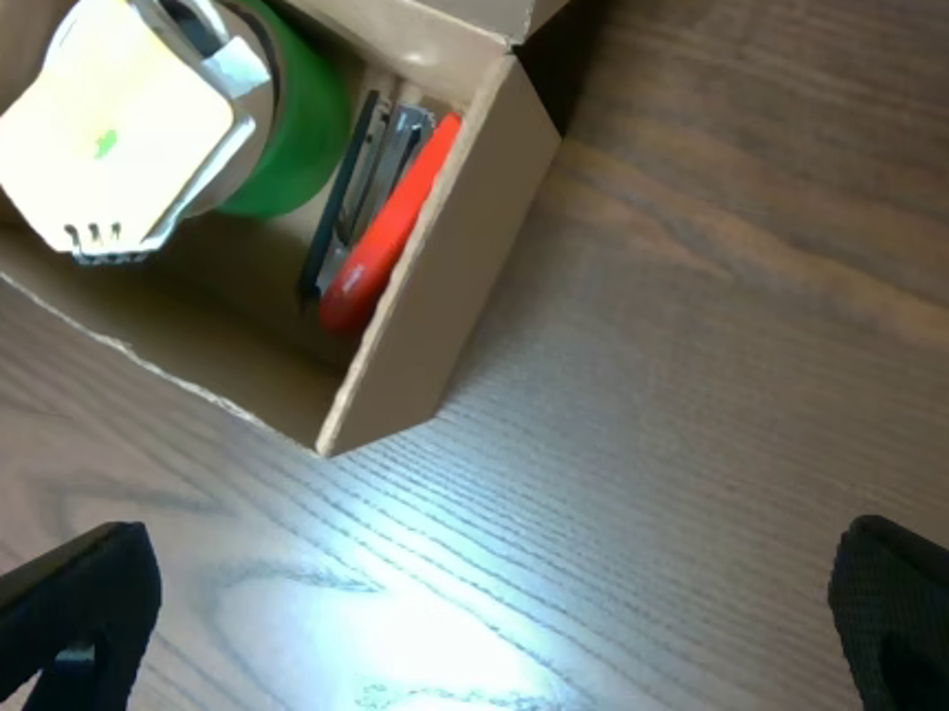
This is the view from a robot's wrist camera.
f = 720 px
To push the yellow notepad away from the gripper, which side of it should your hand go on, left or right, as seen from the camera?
Right

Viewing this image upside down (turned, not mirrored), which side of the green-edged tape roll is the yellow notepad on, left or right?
Right

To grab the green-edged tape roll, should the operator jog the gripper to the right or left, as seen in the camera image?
Left

